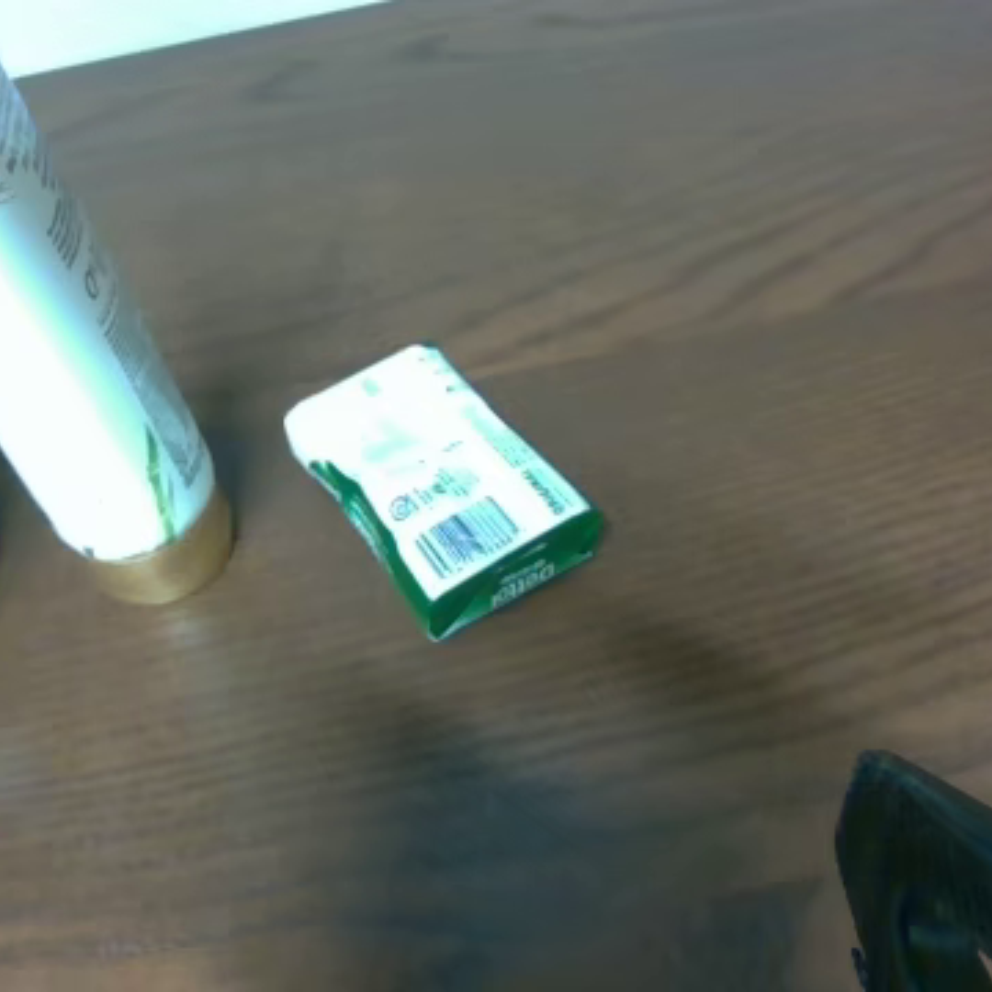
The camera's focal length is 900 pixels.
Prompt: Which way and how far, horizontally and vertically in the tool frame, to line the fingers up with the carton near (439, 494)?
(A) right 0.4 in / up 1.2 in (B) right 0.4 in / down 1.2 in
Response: (B) right 0.4 in / down 1.2 in

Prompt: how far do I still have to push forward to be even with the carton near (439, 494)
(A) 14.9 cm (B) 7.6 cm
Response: (A) 14.9 cm

